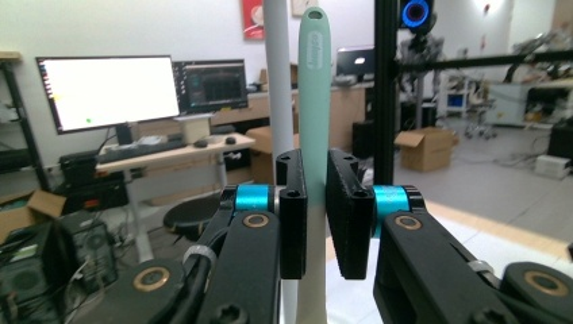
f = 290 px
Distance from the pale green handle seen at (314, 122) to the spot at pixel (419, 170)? 9.8 feet
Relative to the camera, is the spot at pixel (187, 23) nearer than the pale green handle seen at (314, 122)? no
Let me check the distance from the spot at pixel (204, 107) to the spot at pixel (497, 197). 7.4 feet
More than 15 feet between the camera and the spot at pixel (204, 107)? no
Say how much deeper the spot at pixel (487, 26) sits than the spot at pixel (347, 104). 5.2 feet
